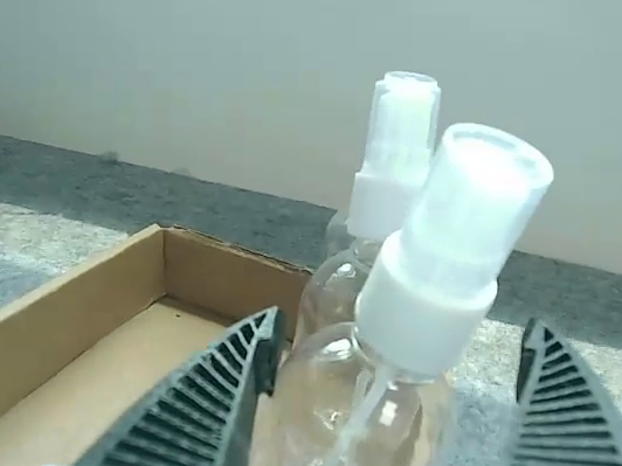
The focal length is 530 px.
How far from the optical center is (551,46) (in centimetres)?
34.4

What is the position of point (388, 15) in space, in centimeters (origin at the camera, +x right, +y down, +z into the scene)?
(5.3, -15.0, 35.8)

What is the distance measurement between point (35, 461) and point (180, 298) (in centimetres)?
10.5

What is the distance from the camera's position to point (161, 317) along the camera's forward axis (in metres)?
0.266

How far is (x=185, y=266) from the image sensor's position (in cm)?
27.1

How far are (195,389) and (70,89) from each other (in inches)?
15.80

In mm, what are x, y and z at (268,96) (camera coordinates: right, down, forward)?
(-32, -104, 399)

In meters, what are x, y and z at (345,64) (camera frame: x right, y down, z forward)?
(0.025, -0.122, 0.378)

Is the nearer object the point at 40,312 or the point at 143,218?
the point at 40,312

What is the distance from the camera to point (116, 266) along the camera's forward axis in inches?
9.49

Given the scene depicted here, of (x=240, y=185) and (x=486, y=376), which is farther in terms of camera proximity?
(x=240, y=185)

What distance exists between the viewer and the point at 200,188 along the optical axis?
0.419m

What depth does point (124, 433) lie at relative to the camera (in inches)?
3.30

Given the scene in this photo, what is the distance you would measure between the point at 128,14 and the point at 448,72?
240 mm

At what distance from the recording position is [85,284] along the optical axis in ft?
0.740

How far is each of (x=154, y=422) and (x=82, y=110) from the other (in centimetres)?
40.4

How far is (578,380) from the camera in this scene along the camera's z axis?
0.092m

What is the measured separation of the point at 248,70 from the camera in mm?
395

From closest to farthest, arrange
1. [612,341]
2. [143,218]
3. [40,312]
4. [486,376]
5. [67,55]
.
1. [40,312]
2. [486,376]
3. [612,341]
4. [143,218]
5. [67,55]

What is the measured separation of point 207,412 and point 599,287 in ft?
1.170

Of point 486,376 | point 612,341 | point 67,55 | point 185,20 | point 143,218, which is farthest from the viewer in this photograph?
point 67,55

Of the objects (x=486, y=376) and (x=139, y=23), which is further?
(x=139, y=23)

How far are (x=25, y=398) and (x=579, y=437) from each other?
0.661 feet
